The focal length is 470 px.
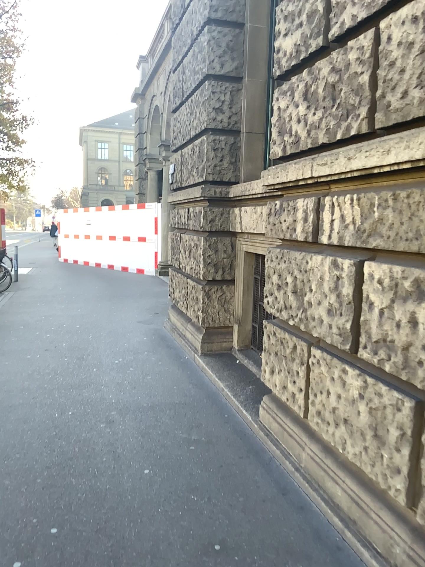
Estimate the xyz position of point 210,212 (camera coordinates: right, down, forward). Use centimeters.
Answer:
(-1, -67, 490)

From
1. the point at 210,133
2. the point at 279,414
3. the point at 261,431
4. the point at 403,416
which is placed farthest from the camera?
the point at 210,133

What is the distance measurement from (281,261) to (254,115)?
236cm

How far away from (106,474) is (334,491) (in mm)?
1307

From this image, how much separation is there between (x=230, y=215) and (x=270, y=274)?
1.77 metres

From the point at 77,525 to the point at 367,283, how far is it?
5.96ft

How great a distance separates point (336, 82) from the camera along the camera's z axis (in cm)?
231

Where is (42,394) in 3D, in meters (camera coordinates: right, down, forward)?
(-1.45, 1.00, 4.02)

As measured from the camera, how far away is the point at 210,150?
481 cm

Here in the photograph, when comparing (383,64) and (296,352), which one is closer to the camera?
(383,64)

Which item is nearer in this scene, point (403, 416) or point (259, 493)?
point (403, 416)

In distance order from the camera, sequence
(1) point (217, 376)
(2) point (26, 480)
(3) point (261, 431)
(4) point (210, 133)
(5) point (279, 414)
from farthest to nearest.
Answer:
(4) point (210, 133), (1) point (217, 376), (3) point (261, 431), (5) point (279, 414), (2) point (26, 480)

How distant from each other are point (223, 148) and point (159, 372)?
232 centimetres

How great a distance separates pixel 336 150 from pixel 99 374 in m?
3.16

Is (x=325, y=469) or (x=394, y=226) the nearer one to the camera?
(x=394, y=226)

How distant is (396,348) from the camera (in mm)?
1925

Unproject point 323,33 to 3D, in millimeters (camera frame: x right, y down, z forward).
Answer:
(578, -1264, 2430)

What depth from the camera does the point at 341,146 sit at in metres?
2.27

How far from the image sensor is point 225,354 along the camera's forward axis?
4961 mm

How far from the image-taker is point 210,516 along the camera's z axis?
2377mm

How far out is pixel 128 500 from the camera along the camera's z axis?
98.8 inches

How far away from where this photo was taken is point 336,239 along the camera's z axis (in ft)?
7.79

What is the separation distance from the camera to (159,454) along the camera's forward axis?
301 cm
